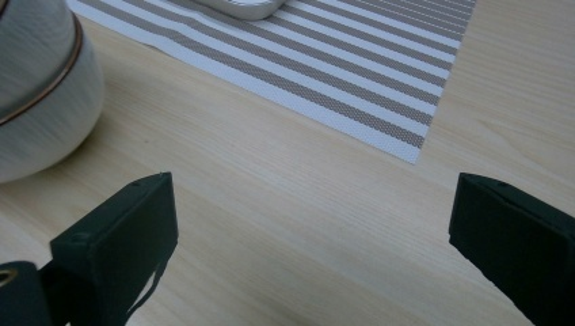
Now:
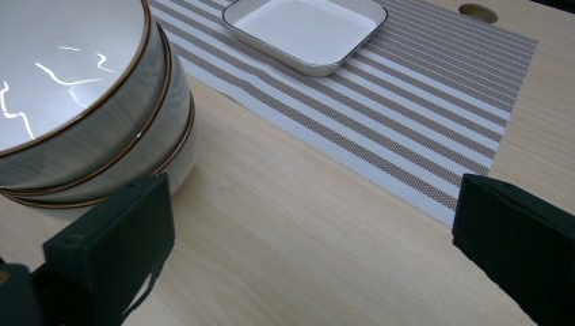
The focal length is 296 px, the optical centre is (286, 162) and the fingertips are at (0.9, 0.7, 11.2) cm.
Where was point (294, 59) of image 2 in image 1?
[224, 1]
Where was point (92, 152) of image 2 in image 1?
out of view
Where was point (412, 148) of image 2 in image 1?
[358, 83]
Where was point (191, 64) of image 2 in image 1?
[113, 18]
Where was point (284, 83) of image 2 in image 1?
[216, 29]
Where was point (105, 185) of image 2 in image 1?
out of view
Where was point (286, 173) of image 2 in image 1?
[218, 119]
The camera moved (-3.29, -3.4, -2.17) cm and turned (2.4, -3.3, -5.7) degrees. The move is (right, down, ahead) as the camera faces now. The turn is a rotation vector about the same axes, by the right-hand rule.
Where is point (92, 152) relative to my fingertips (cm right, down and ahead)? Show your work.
In image 1: out of view, so can't triangulate
Estimated depth ≈ 12.3 cm
Right of the camera = (x − centre x) × depth ÷ focal length = (92 − 286) × 12.3 ÷ 296 = -8.1 cm
Down from the camera = (y − centre y) × depth ÷ focal length = (152 − 162) × 12.3 ÷ 296 = -0.4 cm
Offset = (right, down, depth) − fingertips = (-8.1, -0.4, 12.3) − (0.9, 0.7, 11.2) = (-9.0, -1.1, 1.1) cm
Between the fingers? no
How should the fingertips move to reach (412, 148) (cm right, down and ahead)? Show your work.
In image 1: (358, 83)
Lens distortion: small
Corrected for the turn = (358, 83) rotated by (-2.4, 3.3, 5.7) degrees = (382, 103)
Shift in y = 103 − 148 = -45 px
Pixels from centre = 103 − 162 = -59 px
Depth = (focal length × move down − pixels from centre × move ahead) ÷ shift = (296 × (-3.4) − (-59) × (-2.17)) ÷ (-45) = (-1006.4 − 128.03) ÷ (-45) = -1134.43 ÷ (-45) = 25.2 cm
Right of the camera = (x − centre x) × depth ÷ focal length = (412 − 286) × 25.2 ÷ 296 = 10.7 cm
Down from the camera = (y − centre y) × depth ÷ focal length = (148 − 162) × 25.2 ÷ 296 = -1.2 cm
Offset = (right, down, depth) − fingertips = (10.7, -1.2, 25.2) − (0.9, 0.7, 11.2) = (9.8, -1.9, 14.0) cm
Between the fingers? no
